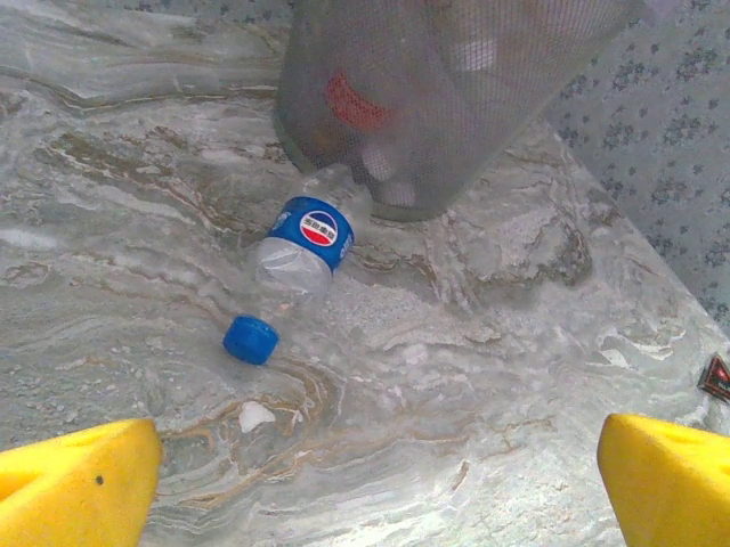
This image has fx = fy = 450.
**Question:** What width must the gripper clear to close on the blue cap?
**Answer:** About 3 cm.

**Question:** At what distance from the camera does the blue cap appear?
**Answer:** About 27 cm.

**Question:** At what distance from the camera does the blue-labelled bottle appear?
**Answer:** About 31 cm.

